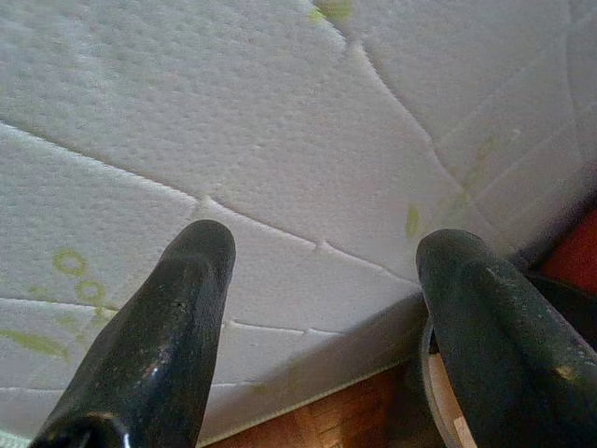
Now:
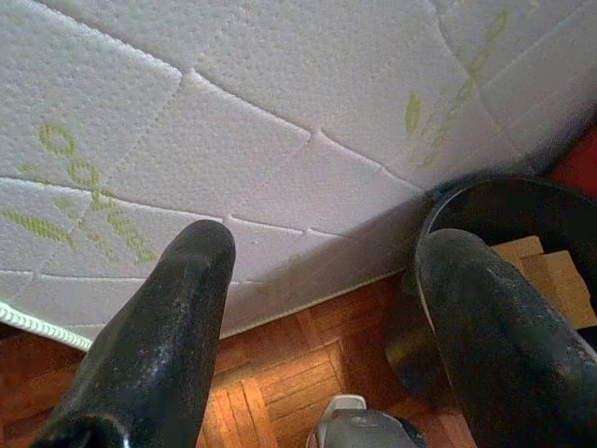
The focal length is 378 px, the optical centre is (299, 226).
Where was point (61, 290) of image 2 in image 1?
[47, 404]
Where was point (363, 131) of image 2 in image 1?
[365, 239]
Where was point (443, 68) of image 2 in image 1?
[439, 183]
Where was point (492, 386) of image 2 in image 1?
on the gripper
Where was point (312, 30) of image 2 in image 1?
[320, 160]
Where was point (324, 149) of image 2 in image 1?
[327, 257]
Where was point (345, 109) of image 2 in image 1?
[349, 222]
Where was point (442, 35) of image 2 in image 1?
[438, 157]
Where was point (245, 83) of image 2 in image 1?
[256, 206]
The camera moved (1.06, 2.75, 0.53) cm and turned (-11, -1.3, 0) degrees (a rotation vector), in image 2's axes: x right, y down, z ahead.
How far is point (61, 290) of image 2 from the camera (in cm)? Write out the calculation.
In image 1: (47, 404)
Lens distortion: small
Without the rotation = (47, 404) rotated by (11, 1.3, 0) degrees = (75, 320)
Parallax in y = 320 - 290 = 30 px
Pixels from centre = 320 - 226 = 94 px
Depth = (focal length · move down - pixels from centre · move ahead) / parallax = (378 · 2.75 - 94 · 0.53) / 30 = (1039.5 - 49.82) / 30 = 989.68 / 30 = 33.0 cm
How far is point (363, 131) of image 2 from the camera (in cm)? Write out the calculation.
In image 1: (365, 239)
Lens distortion: small
Without the rotation = (365, 239) rotated by (11, 1.3, 0) degrees = (375, 166)
Parallax in y = 166 - 131 = 35 px
Pixels from centre = 166 - 226 = -60 px
Depth = (focal length · move down - pixels from centre · move ahead) / parallax = (378 · 2.75 - (-60) · 0.53) / 35 = (1039.5 - (-31.8)) / 35 = 1071.3 / 35 = 30.6 cm
